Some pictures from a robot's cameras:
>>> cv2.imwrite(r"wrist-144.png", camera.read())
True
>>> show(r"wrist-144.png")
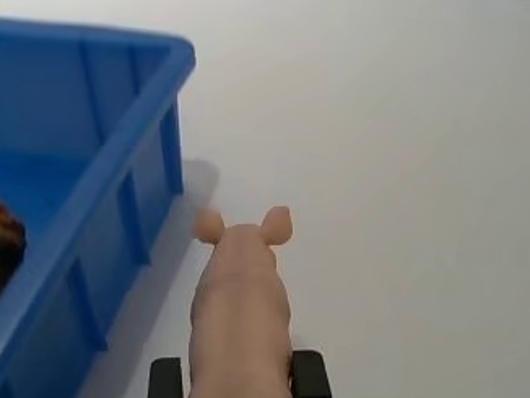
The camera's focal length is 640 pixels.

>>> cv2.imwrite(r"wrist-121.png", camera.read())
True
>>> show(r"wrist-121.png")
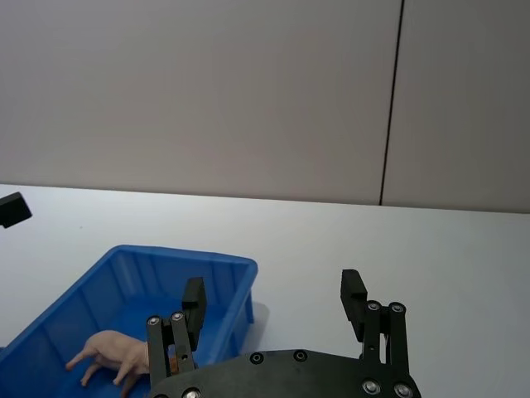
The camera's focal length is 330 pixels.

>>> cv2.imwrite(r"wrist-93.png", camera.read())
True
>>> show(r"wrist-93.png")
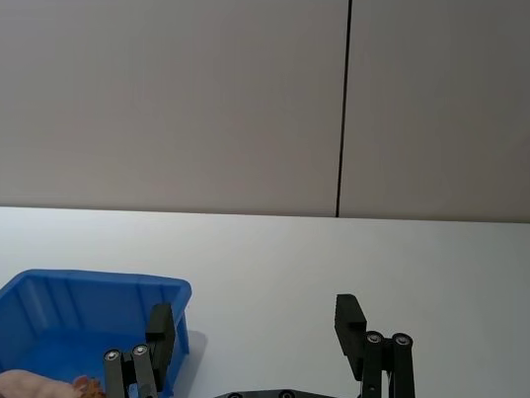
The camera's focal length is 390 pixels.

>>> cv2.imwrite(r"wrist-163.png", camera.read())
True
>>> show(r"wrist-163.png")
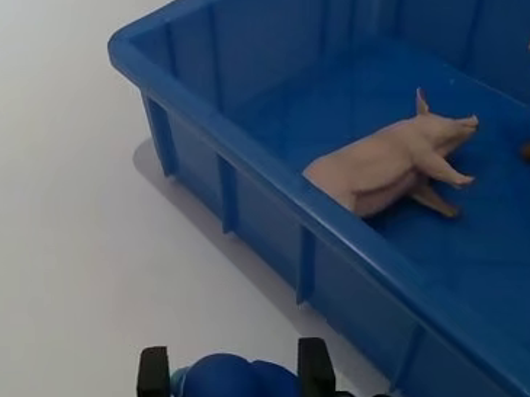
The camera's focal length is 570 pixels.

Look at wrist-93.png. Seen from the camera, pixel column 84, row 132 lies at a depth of 0.59m.
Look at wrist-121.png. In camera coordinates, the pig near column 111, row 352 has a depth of 0.30m.
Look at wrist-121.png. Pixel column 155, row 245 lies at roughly 0.51m from the camera.
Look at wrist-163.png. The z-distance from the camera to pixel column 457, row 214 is 0.25m.
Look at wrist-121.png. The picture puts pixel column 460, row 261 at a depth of 0.42m.
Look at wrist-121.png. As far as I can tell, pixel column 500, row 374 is 0.29m from the camera.
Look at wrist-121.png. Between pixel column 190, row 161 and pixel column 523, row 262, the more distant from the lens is pixel column 190, row 161.
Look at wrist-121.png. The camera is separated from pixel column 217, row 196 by 0.64m.
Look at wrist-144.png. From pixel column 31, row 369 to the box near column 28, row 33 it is 0.17m.
